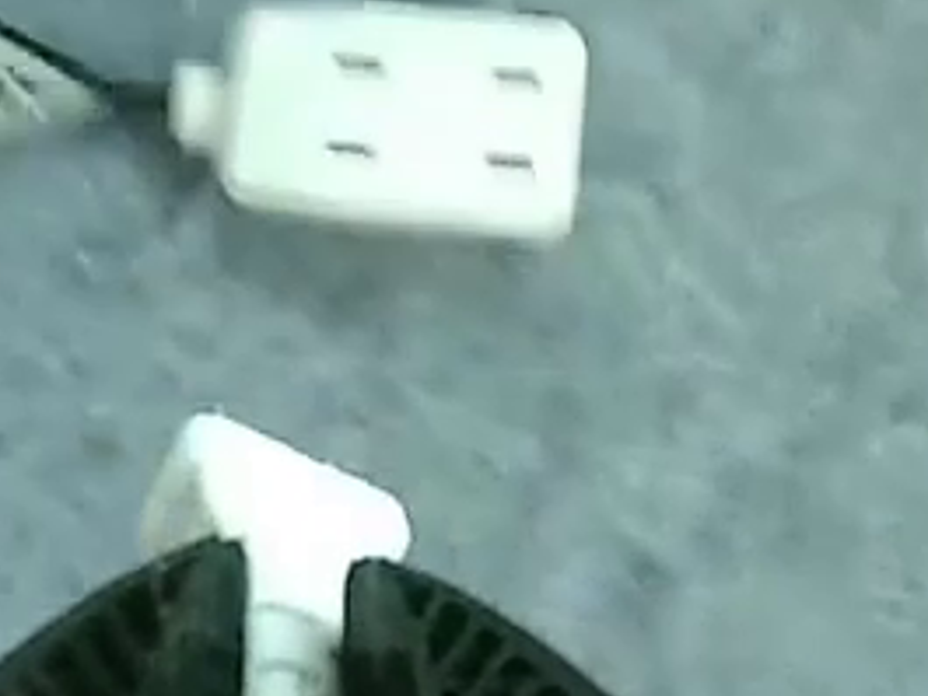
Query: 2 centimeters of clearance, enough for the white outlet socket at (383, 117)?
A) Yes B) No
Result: B
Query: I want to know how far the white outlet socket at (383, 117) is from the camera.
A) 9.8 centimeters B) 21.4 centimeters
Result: B
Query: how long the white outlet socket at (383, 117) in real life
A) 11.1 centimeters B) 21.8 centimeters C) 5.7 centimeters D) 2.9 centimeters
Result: C
